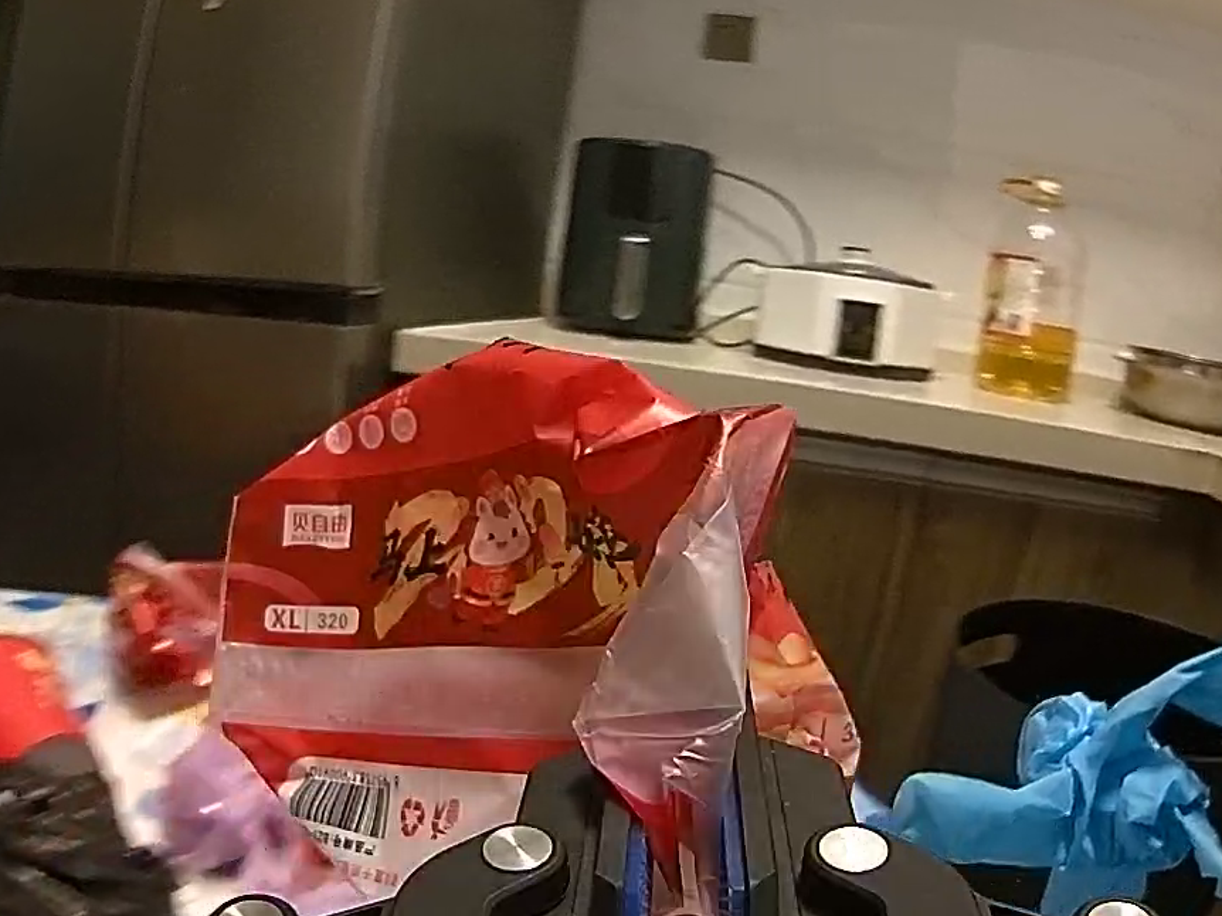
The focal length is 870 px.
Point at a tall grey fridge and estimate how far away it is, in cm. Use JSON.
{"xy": [282, 135], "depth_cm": 83.4}
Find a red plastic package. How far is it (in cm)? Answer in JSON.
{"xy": [431, 576], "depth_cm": 14.5}
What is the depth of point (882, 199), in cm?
140.8
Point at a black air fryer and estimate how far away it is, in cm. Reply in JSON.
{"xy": [637, 199], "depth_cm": 123.9}
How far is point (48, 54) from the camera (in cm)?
86.3
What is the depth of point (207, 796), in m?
0.274
